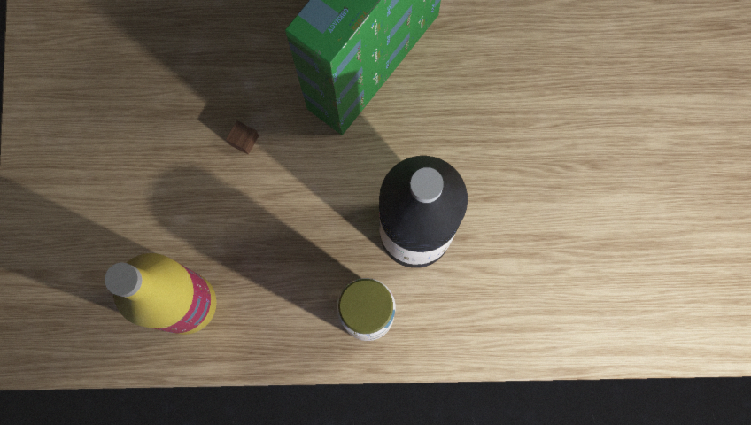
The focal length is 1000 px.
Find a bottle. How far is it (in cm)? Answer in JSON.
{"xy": [421, 210], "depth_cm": 94.4}
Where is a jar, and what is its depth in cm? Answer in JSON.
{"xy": [366, 309], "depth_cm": 105.9}
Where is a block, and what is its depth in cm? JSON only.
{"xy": [243, 137], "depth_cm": 121.5}
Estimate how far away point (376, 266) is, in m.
1.216
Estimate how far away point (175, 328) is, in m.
1.099
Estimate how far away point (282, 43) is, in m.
1.262
